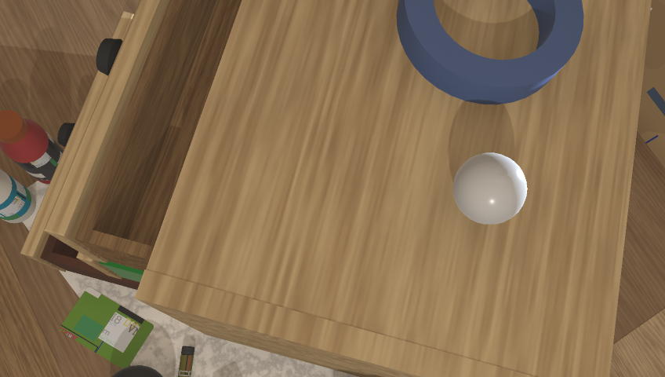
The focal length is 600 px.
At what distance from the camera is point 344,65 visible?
0.371 meters

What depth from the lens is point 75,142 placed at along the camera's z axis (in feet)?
1.946

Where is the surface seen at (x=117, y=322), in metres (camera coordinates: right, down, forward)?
(-0.234, 0.145, 0.655)

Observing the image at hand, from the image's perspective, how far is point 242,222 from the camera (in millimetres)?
337

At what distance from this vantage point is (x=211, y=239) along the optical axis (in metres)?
0.332

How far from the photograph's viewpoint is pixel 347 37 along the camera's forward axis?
1.235ft

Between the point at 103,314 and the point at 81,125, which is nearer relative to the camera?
the point at 81,125

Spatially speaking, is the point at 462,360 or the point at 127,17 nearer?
the point at 462,360

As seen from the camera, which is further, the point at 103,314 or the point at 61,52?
the point at 61,52

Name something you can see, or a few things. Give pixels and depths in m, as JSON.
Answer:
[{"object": "bottle", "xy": [29, 145], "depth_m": 0.601}, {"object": "ball", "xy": [489, 188], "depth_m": 0.316}, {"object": "card", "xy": [107, 327], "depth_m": 0.652}]

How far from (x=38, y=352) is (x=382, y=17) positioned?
1.193m

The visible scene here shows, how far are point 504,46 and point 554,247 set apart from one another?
0.429ft

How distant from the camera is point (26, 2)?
75.4cm

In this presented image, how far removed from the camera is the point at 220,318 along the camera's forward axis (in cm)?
32.0

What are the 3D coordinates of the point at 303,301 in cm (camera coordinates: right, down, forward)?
(-1.6, 6.2, 32.7)

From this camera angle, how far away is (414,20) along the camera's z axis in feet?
1.170

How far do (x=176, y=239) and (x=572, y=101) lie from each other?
254mm

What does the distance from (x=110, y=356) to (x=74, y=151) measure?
222 mm
